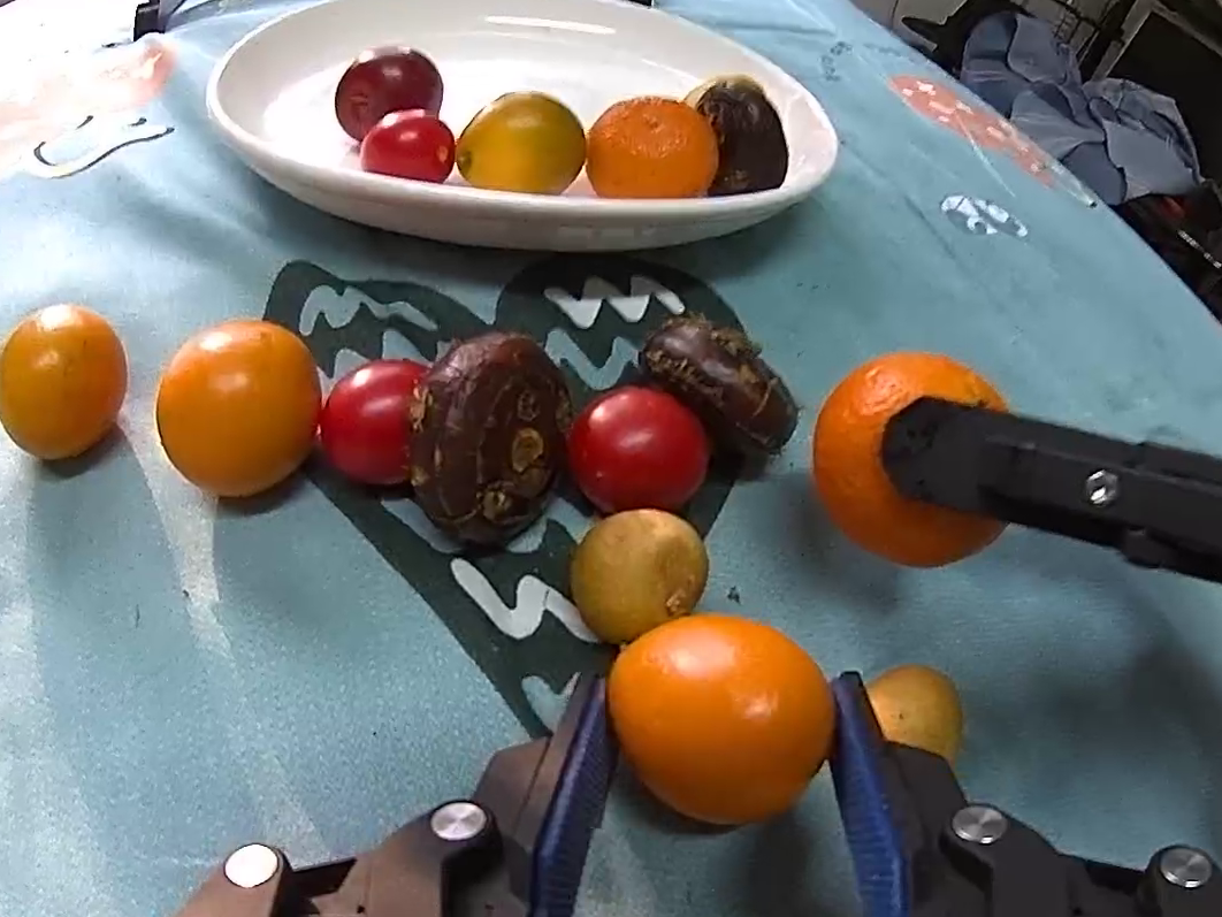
What width must the gripper clear to close on the orange fruit near column 718, row 705? Give it in cm. No need to be exact. Answer in a sentence.
Answer:
I'd estimate 4 cm.
how far is it the orange fruit near column 718, row 705 to the red tomato near column 635, row 446
Give it in cm. No need to be exact. Tell me briefly.
Answer:
Around 6 cm, point to point.
In this picture, how far from the camera is the orange fruit near column 718, row 705? Give it in cm. No need to be exact. Answer in a sentence.
Answer:
The depth is 11 cm.
quick check: the red tomato near column 635, row 446 or the white plate near column 578, row 46 closer to cam? Answer in a sentence.
Answer:
The red tomato is closer.
